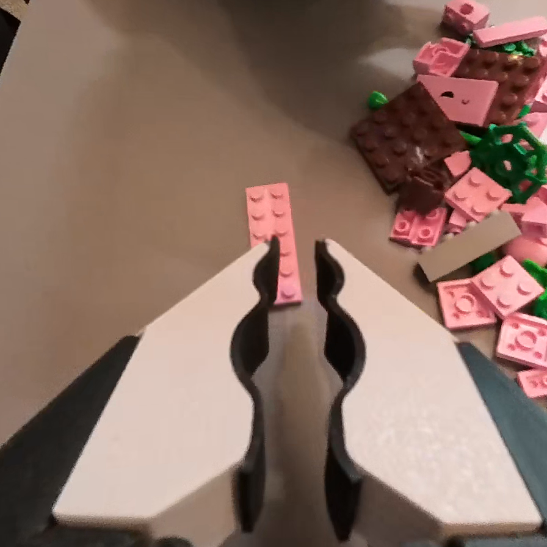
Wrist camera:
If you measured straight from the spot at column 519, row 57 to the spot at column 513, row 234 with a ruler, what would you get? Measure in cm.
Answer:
Approximately 7.5 cm.
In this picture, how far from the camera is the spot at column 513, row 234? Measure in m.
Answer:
I'd say 0.153 m.
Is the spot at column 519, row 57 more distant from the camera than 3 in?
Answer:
yes
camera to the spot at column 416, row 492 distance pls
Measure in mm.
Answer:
Looks like 65 mm.
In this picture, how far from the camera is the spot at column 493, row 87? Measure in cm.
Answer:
17.3 cm or so.
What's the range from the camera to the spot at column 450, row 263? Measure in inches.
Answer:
Roughly 6.3 in.
